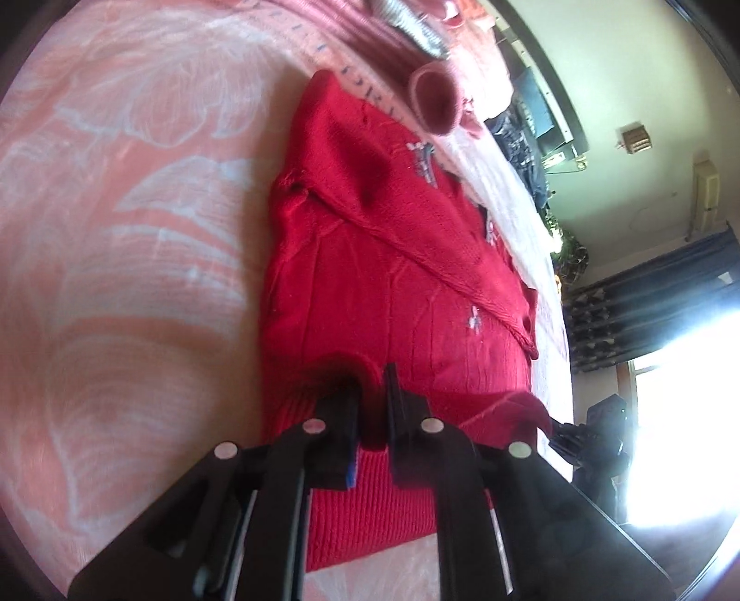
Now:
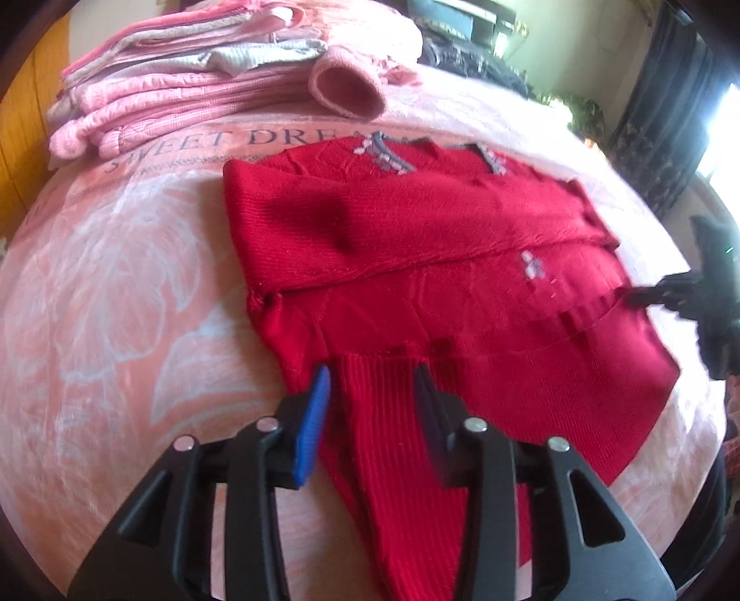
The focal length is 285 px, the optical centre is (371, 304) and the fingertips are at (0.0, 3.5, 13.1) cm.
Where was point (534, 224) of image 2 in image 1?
[493, 294]
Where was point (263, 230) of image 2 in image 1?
[322, 138]
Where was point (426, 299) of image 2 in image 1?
[400, 281]
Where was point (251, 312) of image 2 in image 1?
[277, 186]
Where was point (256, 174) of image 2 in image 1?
[339, 97]
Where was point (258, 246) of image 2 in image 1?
[314, 145]
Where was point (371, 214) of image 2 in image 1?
[400, 194]
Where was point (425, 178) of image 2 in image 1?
[444, 202]
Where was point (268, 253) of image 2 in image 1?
[317, 156]
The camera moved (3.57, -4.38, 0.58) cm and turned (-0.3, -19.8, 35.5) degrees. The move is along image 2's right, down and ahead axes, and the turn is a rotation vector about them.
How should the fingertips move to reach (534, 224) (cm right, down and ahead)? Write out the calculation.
In image 1: (493, 294)
Lens distortion: too large to triangulate
Depth by eye ≈ 24.4 cm
Right of the camera ≈ 16.5 cm
Down from the camera ≈ -8.0 cm
From the fingertips = (right, down, depth) - fingertips = (16.5, -8.0, 24.4) - (0.0, 3.5, 13.1) = (16.5, -11.5, 11.3) cm
Between the fingers? no
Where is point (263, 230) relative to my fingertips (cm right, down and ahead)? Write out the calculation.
In image 1: (322, 138)
Lens distortion: too large to triangulate
Depth by eye ≈ 17.9 cm
Right of the camera ≈ -7.3 cm
Down from the camera ≈ -5.0 cm
From the fingertips = (right, down, depth) - fingertips = (-7.3, -5.0, 17.9) - (0.0, 3.5, 13.1) = (-7.3, -8.5, 4.8) cm
Between the fingers? no
